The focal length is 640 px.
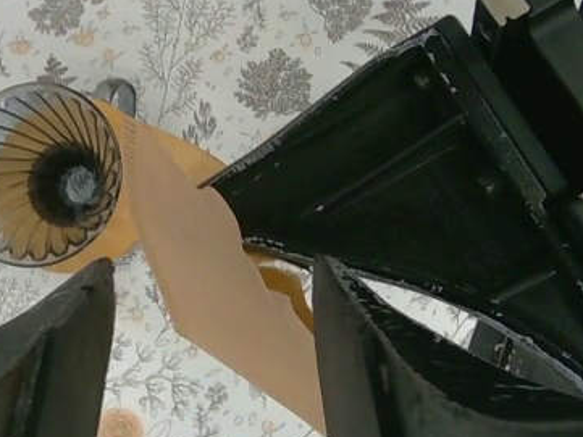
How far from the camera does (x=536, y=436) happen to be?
4.8 centimetres

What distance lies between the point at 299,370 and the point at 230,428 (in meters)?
0.352

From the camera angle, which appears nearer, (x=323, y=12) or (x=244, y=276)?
(x=244, y=276)

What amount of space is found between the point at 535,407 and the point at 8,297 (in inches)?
20.60

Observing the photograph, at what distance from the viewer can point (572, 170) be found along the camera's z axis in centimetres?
14.8

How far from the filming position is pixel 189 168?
0.593 feet

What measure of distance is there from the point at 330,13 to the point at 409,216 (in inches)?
15.53

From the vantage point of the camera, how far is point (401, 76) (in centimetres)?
15.8

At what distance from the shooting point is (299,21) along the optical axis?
1.705ft

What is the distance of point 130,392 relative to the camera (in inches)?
20.00

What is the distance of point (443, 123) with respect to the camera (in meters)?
0.160

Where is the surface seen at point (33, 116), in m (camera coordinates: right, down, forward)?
(-0.162, -0.064, 0.379)

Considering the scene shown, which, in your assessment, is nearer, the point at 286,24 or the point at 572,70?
the point at 572,70

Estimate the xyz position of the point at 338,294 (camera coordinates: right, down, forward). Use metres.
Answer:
(0.008, 0.014, 0.121)

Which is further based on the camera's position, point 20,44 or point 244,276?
point 20,44

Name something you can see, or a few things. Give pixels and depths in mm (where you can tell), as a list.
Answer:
- coffee filter [210,270]: 177 mm
- glass dripper [36,173]

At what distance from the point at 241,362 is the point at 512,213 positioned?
0.083 metres

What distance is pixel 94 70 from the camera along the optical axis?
525mm
